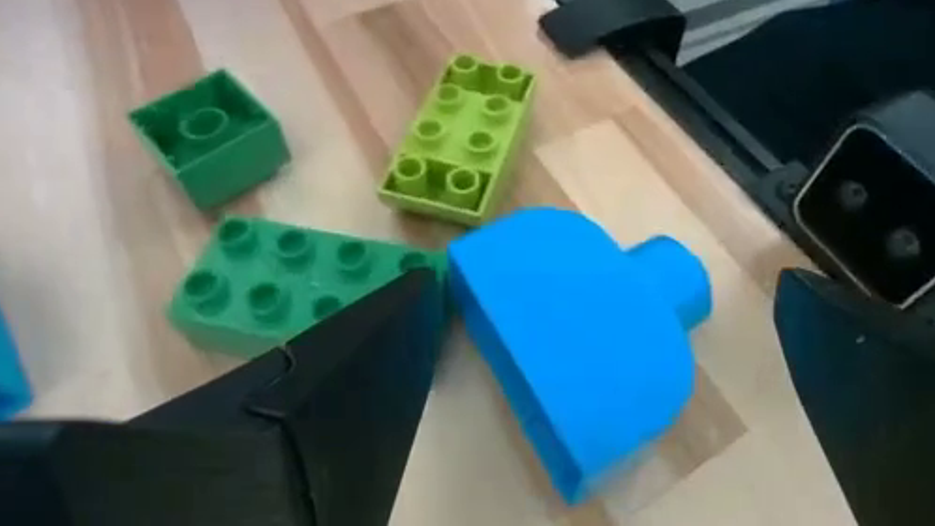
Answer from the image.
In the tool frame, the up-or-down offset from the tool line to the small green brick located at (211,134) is 0.01 m up.
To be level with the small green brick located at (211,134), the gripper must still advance 0.08 m.
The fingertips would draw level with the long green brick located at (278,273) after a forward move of 0.04 m.
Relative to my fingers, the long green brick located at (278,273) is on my left.
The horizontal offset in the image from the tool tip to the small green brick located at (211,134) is 0.11 m left.
